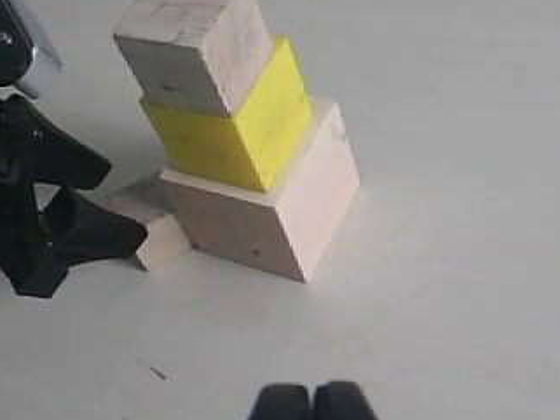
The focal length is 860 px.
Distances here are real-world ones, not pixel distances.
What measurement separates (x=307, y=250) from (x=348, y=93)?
152 millimetres

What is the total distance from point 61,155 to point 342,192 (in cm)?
17.1

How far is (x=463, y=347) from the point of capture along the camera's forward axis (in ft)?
1.557

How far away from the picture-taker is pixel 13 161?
0.446m

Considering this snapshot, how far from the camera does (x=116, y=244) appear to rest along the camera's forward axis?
0.507m

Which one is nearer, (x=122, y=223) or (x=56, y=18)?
(x=122, y=223)

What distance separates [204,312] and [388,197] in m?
0.137

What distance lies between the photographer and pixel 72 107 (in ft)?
2.243

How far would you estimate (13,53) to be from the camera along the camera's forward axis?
413mm

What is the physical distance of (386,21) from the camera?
0.652m

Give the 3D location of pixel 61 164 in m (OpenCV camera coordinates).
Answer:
(-0.125, -0.026, 0.499)

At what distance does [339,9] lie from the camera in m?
0.674

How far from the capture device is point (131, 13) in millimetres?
412

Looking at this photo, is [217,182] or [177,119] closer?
[177,119]

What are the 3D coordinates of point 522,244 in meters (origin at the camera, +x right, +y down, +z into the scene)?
(0.143, 0.021, 0.504)

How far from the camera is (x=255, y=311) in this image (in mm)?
524

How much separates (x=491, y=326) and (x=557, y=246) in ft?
0.212

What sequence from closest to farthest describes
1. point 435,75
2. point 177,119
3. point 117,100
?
point 177,119 → point 435,75 → point 117,100

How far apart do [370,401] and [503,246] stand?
0.123 metres

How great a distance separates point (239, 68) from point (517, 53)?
0.868 feet

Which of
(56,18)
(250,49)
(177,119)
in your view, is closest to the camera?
(250,49)

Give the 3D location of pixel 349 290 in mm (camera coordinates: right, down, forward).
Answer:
(42, 48, 516)

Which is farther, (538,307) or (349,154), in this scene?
(349,154)
